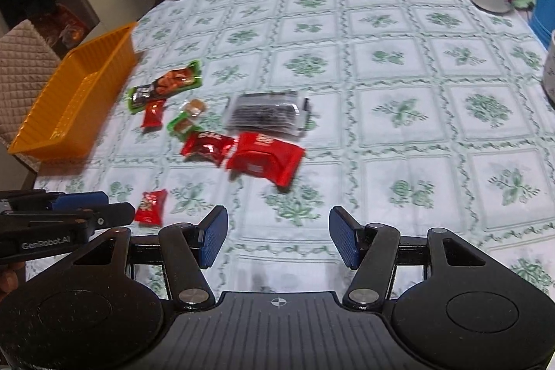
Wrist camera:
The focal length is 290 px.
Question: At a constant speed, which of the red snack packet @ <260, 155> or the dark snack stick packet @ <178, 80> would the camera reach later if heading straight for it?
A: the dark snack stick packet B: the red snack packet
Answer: A: the dark snack stick packet

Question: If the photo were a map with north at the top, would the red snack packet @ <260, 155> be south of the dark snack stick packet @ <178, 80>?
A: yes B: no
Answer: A: yes

